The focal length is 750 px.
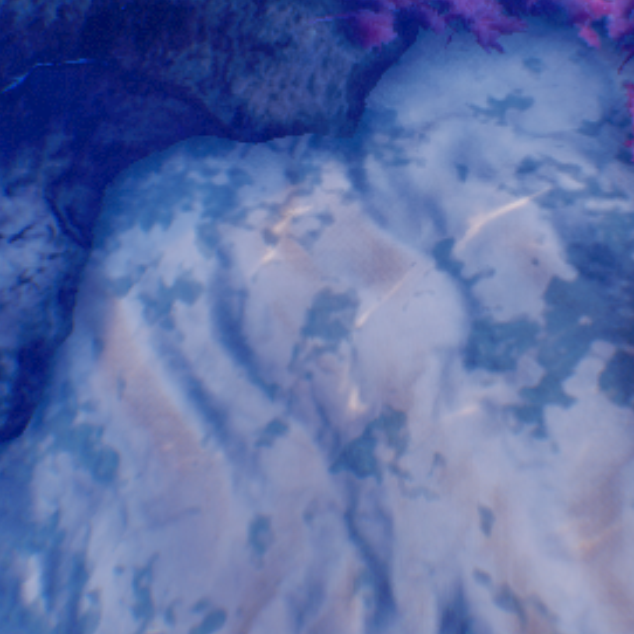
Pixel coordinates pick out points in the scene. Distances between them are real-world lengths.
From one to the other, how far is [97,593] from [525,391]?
103 inches

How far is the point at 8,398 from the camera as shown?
534 centimetres

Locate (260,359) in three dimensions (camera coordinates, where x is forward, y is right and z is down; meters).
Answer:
(4.76, -0.31, 0.21)

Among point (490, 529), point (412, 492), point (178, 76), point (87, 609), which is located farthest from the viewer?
point (178, 76)

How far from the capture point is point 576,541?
3.45 meters

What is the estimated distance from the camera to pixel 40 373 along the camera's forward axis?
17.8ft

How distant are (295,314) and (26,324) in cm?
188

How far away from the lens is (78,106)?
214 inches

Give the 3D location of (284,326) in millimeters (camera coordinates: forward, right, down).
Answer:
(4770, -175, 23)

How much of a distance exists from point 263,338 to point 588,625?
2.39 m

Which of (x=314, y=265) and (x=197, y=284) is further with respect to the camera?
(x=197, y=284)

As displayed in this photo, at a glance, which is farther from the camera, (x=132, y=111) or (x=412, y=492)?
(x=132, y=111)

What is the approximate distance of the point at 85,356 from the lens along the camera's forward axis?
211 inches

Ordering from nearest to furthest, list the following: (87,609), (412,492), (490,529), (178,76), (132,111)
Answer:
(490,529)
(412,492)
(87,609)
(178,76)
(132,111)

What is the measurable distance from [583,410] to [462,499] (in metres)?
0.73

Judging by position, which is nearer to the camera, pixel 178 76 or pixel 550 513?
pixel 550 513

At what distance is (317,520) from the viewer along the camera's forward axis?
4.17 m

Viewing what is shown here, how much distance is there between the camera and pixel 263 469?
14.7ft

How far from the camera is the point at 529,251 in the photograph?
429 cm

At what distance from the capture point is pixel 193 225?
17.4ft

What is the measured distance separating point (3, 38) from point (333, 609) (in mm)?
3693

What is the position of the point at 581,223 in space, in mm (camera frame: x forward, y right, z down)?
(4258, 1575, -554)

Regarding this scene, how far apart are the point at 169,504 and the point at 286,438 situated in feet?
2.56
